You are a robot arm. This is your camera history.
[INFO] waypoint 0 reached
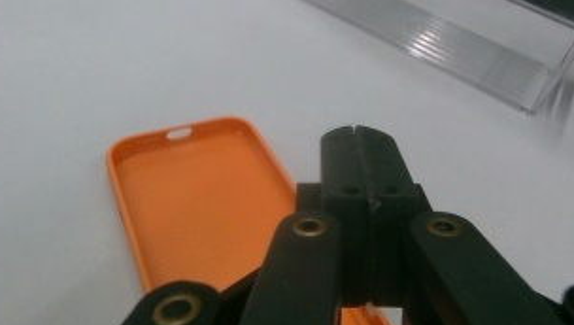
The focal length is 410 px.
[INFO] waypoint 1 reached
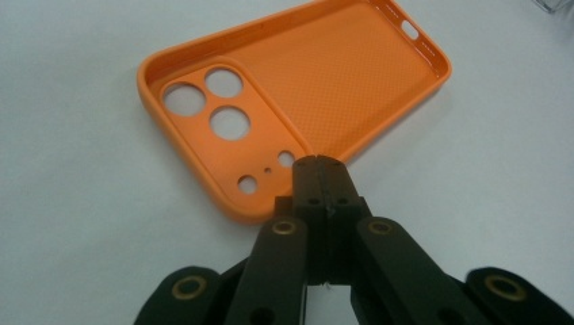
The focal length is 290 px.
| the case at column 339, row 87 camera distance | 145 mm |
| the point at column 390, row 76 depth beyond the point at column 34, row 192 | 65 mm |
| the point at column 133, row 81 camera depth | 122 mm |
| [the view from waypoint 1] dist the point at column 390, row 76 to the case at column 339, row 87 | 38 mm |
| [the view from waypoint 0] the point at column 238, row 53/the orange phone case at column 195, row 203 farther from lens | the point at column 238, row 53 |
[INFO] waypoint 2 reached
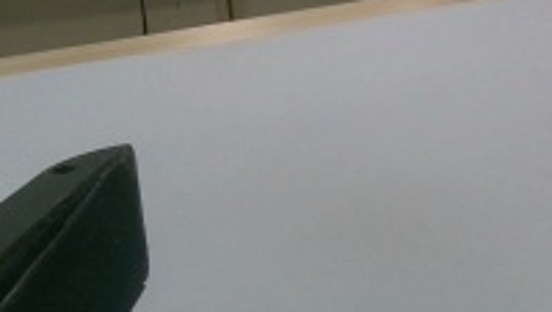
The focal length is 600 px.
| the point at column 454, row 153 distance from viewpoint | 286 mm |
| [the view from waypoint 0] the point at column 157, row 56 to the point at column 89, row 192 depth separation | 78 mm |
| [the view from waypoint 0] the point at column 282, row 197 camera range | 204 mm |
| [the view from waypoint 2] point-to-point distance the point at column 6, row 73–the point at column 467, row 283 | 378 mm |
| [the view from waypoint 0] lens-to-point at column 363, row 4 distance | 376 mm |
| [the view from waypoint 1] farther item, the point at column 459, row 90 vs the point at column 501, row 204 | the point at column 459, row 90 |
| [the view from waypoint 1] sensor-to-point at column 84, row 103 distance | 113 mm |
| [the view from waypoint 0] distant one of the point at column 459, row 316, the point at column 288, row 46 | the point at column 288, row 46 |
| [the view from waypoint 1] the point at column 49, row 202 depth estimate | 98 mm |
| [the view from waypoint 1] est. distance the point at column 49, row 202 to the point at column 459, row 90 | 212 mm |
